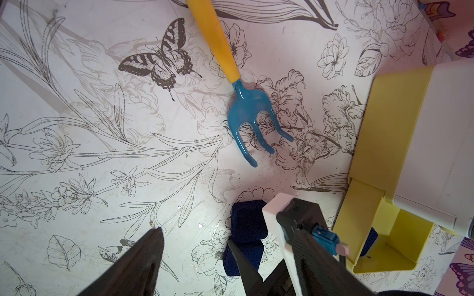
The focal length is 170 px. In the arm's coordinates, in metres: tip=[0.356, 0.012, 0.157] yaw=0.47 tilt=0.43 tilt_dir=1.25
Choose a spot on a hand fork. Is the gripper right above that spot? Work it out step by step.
Hand fork: pixel (252, 101)
Spot straight below the gripper: (196, 165)
Error right in the picture ≈ 0.079 m
Error up in the picture ≈ 0.083 m
Picture right, in the arm's axes = (cos(yaw), sin(yaw)) = (cos(0.47), sin(0.47)) = (0.892, 0.453)
Picture up, in the arm's axes = (-sin(yaw), cos(yaw)) = (-0.453, 0.892)
Move = error right × picture right + error up × picture up = 0.079 × (0.892, 0.453) + 0.083 × (-0.453, 0.892) = (0.033, 0.110) m
Target = tip + move = (0.356, 0.012) + (0.033, 0.110) = (0.389, 0.122) m
Length of the move = √(0.033² + 0.110²) = 0.115 m
Lined up (within 0.02 m)? 0.115 ≥ 0.02, so no
